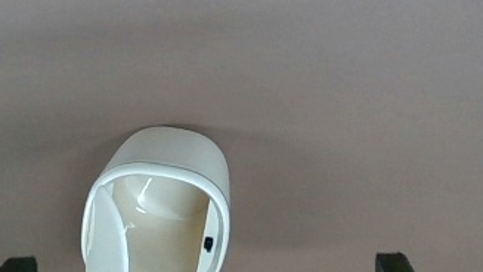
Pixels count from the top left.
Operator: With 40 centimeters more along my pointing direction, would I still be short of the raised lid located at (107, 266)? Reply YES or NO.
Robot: NO
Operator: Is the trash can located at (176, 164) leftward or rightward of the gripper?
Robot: Left, that's it.
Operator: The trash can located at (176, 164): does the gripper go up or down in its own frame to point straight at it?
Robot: To aim directly at the trash can located at (176, 164), the end effector must shift, in its own frame, down.
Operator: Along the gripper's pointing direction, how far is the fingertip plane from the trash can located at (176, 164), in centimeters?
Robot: That'd be 35.1 centimeters.
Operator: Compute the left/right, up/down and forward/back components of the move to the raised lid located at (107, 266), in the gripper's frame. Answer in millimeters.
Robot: The gripper should go 111 millimeters to the left, 165 millimeters down and 301 millimeters forward.
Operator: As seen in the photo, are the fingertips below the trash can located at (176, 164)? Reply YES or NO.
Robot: YES.
